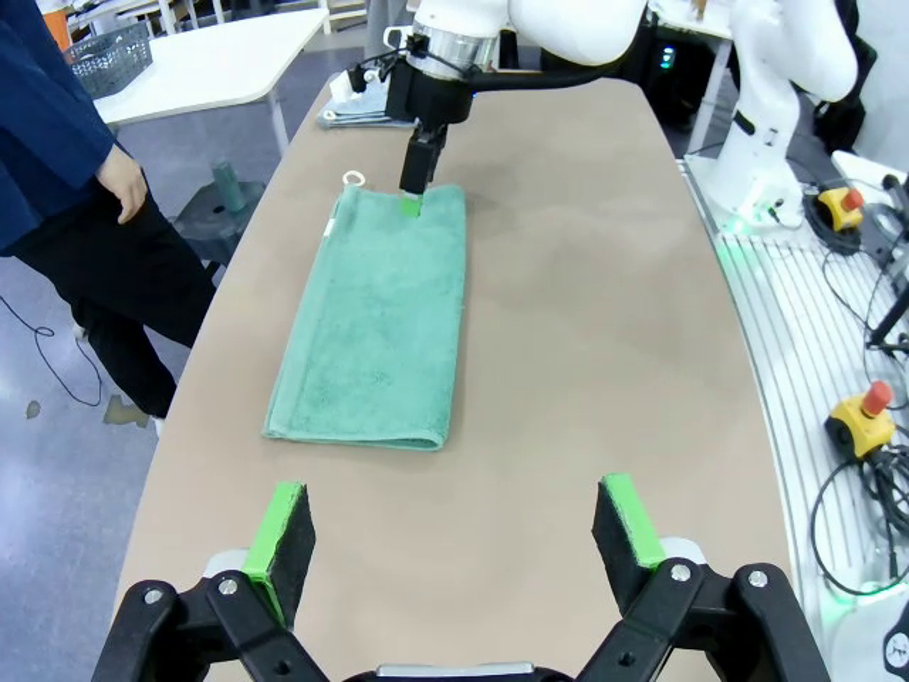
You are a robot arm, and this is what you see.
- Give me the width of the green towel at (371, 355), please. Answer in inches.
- ~7 inches.
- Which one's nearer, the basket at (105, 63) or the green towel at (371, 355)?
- The green towel.
